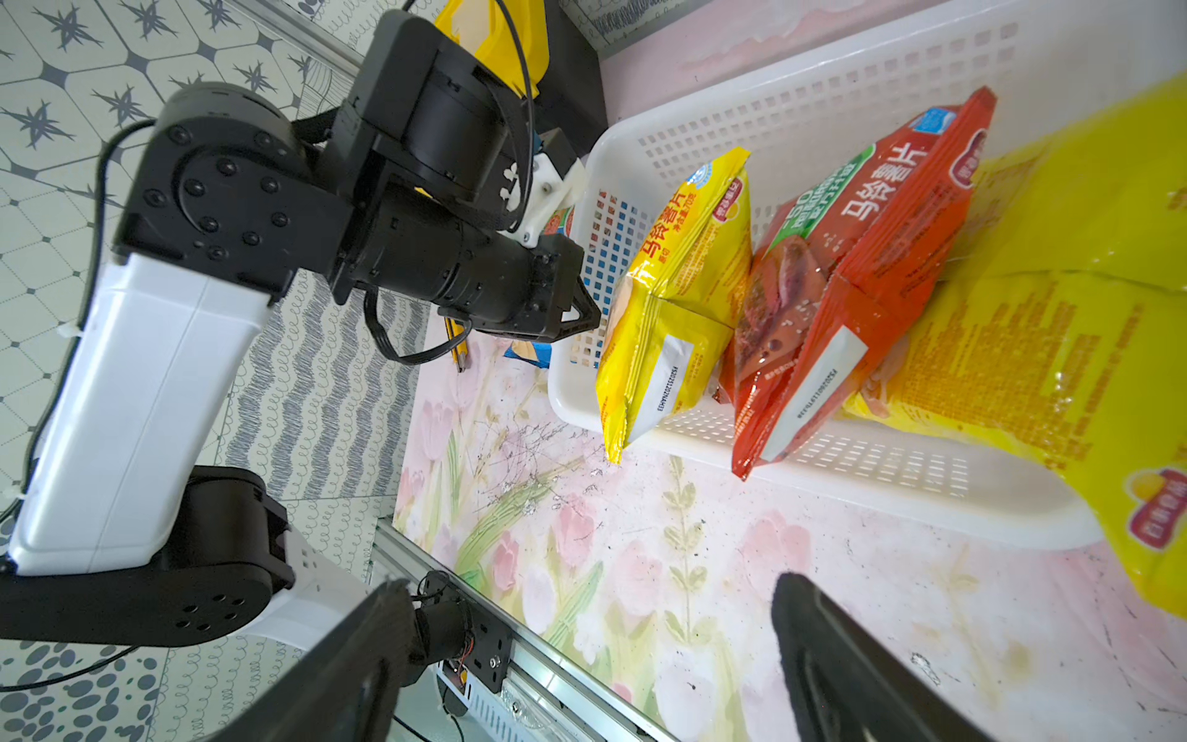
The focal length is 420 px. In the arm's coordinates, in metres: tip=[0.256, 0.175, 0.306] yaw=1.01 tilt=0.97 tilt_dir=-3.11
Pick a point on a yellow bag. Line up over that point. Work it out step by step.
Yellow bag: pixel (677, 305)
Going straight down, the gripper lands at: (838, 527)
Error right in the image ≈ -0.024 m
Error up in the image ≈ 0.109 m
Image right, in the arm's axes = (cos(yaw), sin(yaw)) = (cos(1.01), sin(1.01)) = (0.532, 0.847)
Image up, in the arm's axes = (-sin(yaw), cos(yaw)) = (-0.847, 0.532)
Move = error right × image right + error up × image up = -0.024 × (0.532, 0.847) + 0.109 × (-0.847, 0.532) = (-0.105, 0.038) m
New position = tip + move = (0.256, 0.175) + (-0.105, 0.038) = (0.151, 0.213) m
Distance to move = √((-0.105)² + 0.038²) = 0.112 m
Lined up to begin with (within 0.02 m)? 0.112 ≥ 0.02, so no
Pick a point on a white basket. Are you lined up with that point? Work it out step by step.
White basket: pixel (1065, 57)
Going straight down, the gripper lands at: (838, 527)
Error right in the image ≈ 0.152 m
Error up in the image ≈ 0.226 m
Image right, in the arm's axes = (cos(yaw), sin(yaw)) = (cos(1.01), sin(1.01)) = (0.532, 0.847)
Image up, in the arm's axes = (-sin(yaw), cos(yaw)) = (-0.847, 0.532)
Move = error right × image right + error up × image up = 0.152 × (0.532, 0.847) + 0.226 × (-0.847, 0.532) = (-0.111, 0.249) m
New position = tip + move = (0.256, 0.175) + (-0.111, 0.249) = (0.145, 0.424) m
Distance to move = √((-0.111)² + 0.249²) = 0.273 m
Lined up (within 0.02 m)? 0.273 ≥ 0.02, so no
